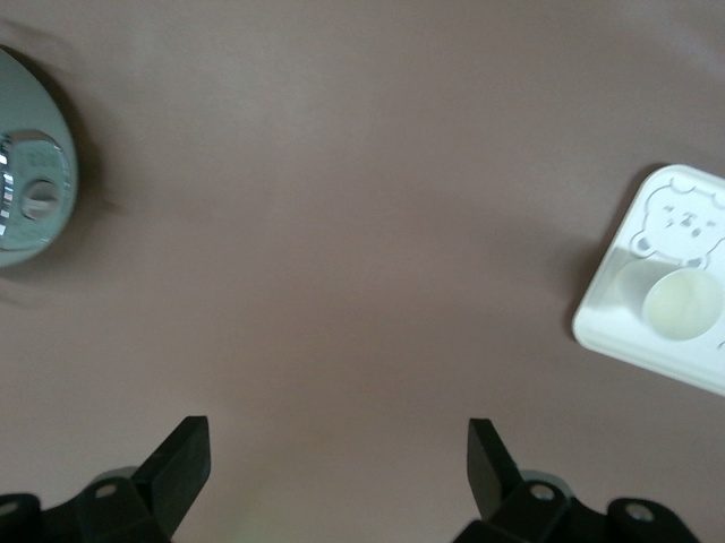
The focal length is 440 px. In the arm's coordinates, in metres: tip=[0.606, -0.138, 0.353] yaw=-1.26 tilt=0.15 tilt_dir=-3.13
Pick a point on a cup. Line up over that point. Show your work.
Cup: pixel (677, 300)
Where the gripper would land: (370, 259)
Offset right in the picture ~ 0.299 m
Offset up in the picture ~ -0.027 m
Picture right, in the arm's axes = (cos(yaw), sin(yaw)) = (cos(-1.26), sin(-1.26)) = (0.306, -0.952)
Picture up, in the arm's axes = (-sin(yaw), cos(yaw)) = (0.952, 0.306)
Move = offset right * picture right + offset up * picture up = 0.299 * (0.306, -0.952) + (-0.027) * (0.952, 0.306) = (0.066, -0.293) m
Target = tip + move = (0.606, -0.138) + (0.066, -0.293) = (0.672, -0.431) m
Distance to move = sqrt(0.066**2 + (-0.293)**2) = 0.300 m
Already lined up (within 0.02 m)? 0.300 >= 0.02, so no
